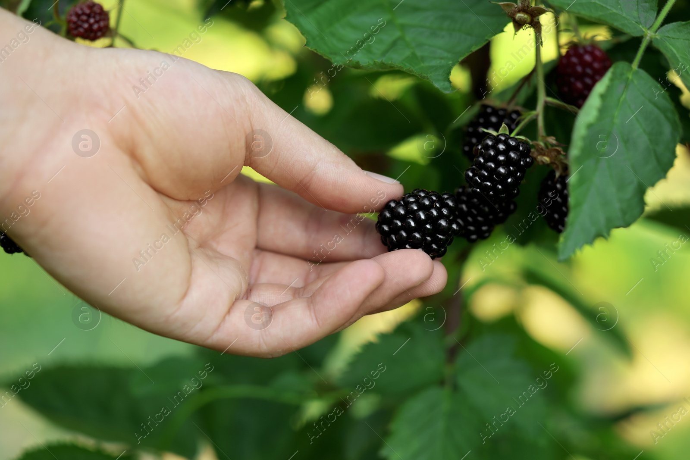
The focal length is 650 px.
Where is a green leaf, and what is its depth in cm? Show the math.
Pixel: (617, 154)
Opposite edges: (564, 258), (647, 74)
Size in the image = √((647 − 564)² + (258 − 74)²) = 202 px
Real size ≈ 5.0 cm
Distance from the camera = focal length × real size ÷ size in the image = 650 × 5.0 ÷ 202 = 16.1 cm
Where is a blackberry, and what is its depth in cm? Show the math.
Pixel: (419, 222)
Opposite edges: (376, 228), (455, 217)
Size in the image = √((455 − 376)² + (228 − 217)²) = 80 px
Real size ≈ 2.5 cm
Distance from the camera = focal length × real size ÷ size in the image = 650 × 2.5 ÷ 80 = 20.3 cm
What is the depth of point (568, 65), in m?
0.201
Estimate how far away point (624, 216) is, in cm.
15.9
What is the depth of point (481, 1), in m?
0.187
